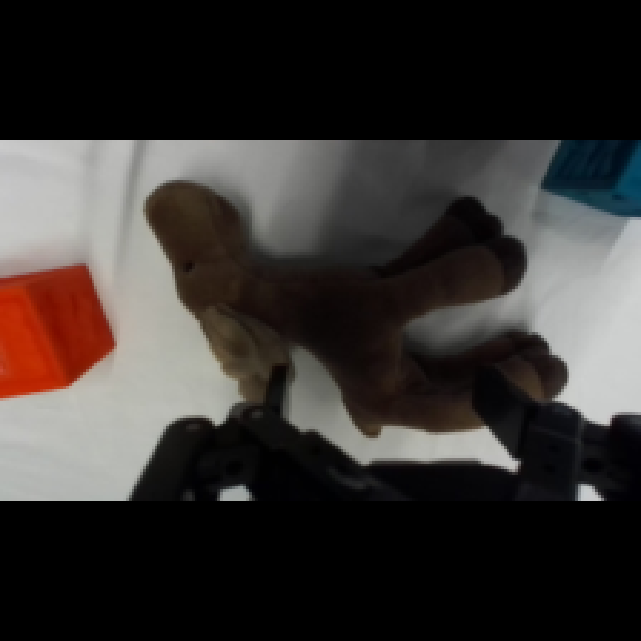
Q1. What distance separates point x=276, y=284 from the camera?
[a] 5 cm
[b] 18 cm
[c] 10 cm
A1. b

Q2. distance from the deer at x=330, y=307 to point x=236, y=204?
[a] 6 cm
[b] 14 cm
[c] 9 cm
[d] 4 cm
A2. c

Q3. How far does the camera sit from the deer at x=330, y=307?
[a] 17 cm
[b] 25 cm
A3. a

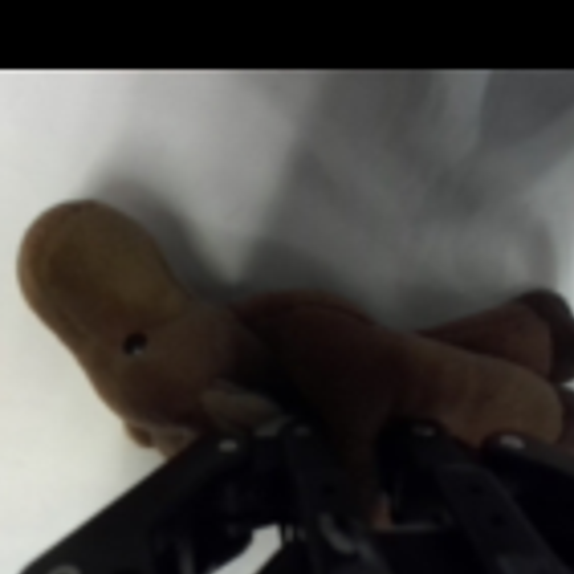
Q4. What distance separates the deer at x=303, y=368 from the camera?
[a] 13 cm
[b] 6 cm
[c] 9 cm
A4. a

Q5. distance from point x=457, y=413 to the deer at x=303, y=368?
[a] 7 cm
[b] 4 cm
A5. b

Q6. How far does the camera sit from point x=449, y=144?
[a] 50 cm
[b] 26 cm
[c] 18 cm
[d] 36 cm
A6. c

